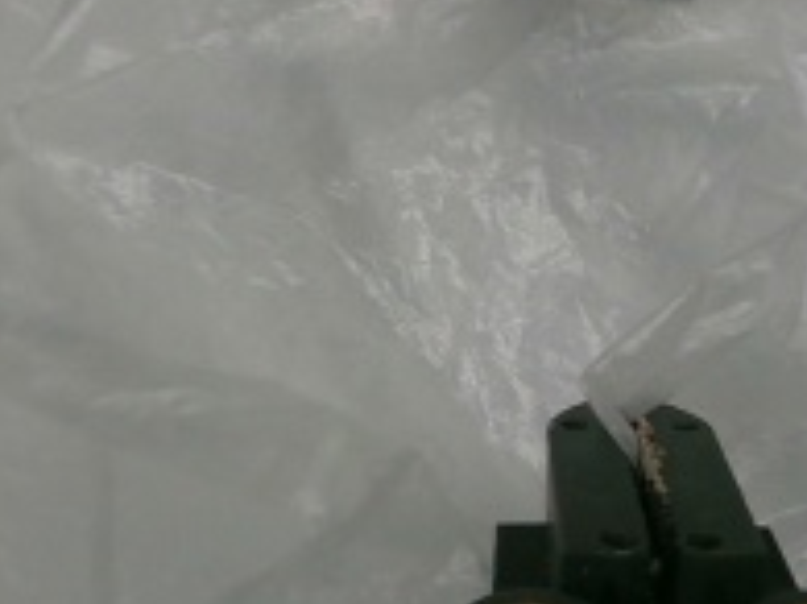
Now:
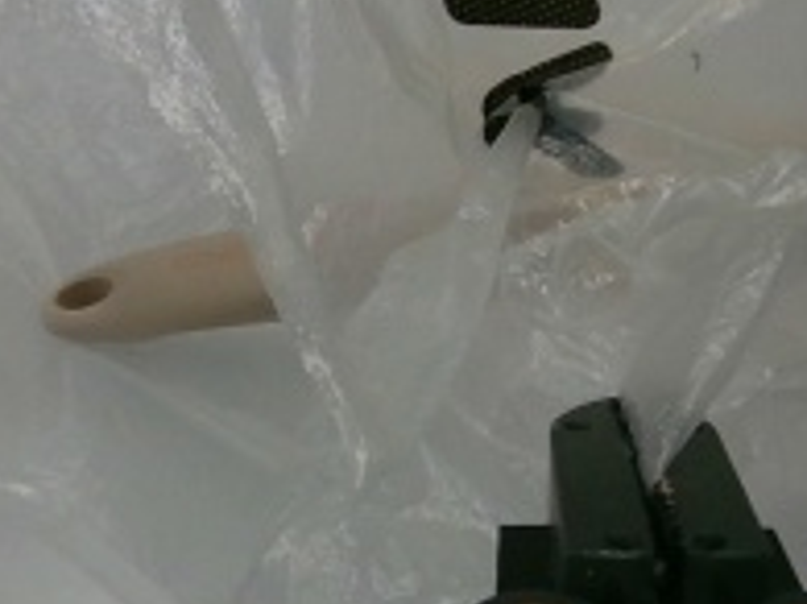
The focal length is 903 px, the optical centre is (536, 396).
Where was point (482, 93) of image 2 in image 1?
out of view
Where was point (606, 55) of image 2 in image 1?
out of view
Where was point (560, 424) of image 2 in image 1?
moved
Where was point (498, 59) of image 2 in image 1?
out of view
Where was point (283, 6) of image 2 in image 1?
out of view
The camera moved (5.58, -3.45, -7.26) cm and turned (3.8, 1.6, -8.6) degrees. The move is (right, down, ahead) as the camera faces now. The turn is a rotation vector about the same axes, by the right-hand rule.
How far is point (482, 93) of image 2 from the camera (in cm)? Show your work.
Same point in image 1: out of view, so can't triangulate
Estimated depth ≈ 16.8 cm
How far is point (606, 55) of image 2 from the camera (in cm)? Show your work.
Same point in image 1: out of view, so can't triangulate
Estimated depth ≈ 16.8 cm
